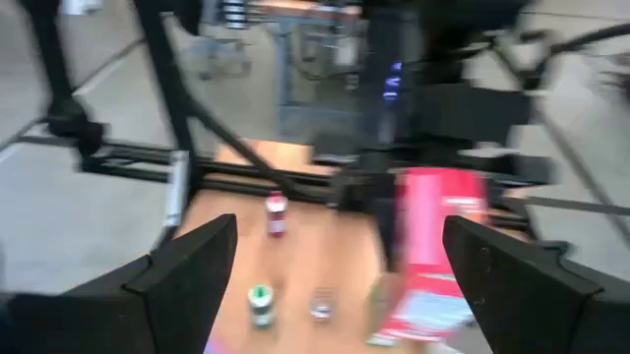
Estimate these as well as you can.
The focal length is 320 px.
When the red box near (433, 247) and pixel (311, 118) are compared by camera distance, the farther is pixel (311, 118).
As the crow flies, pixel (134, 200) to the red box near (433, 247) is 1.90 metres.
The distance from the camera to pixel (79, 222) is 1.62 metres.
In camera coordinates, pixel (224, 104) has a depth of 2.42 metres.
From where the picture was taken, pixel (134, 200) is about 1.74 metres away.
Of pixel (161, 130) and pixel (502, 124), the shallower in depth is pixel (502, 124).
